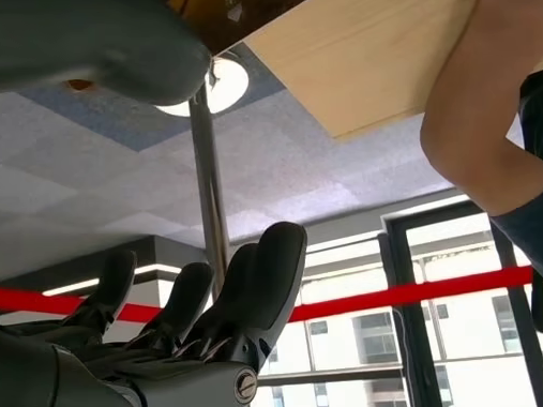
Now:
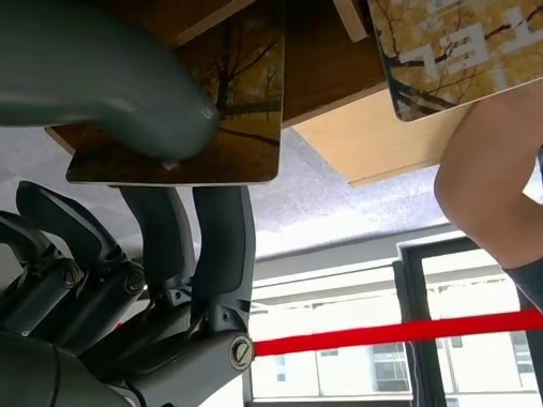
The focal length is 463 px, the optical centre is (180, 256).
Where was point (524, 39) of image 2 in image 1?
out of view
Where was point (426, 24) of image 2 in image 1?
out of view
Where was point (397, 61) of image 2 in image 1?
out of view
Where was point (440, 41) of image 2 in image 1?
out of view
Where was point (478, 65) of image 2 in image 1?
out of view
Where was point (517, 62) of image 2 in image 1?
out of view
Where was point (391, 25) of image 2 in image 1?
out of view
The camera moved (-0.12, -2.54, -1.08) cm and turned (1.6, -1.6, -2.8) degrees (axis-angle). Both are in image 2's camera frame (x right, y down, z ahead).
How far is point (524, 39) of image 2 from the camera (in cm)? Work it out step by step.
Same point in image 1: out of view, so can't triangulate
Depth by eye ≈ 8.5 cm
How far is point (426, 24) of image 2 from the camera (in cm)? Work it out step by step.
Same point in image 1: out of view, so can't triangulate
Depth by eye ≈ 9.3 cm
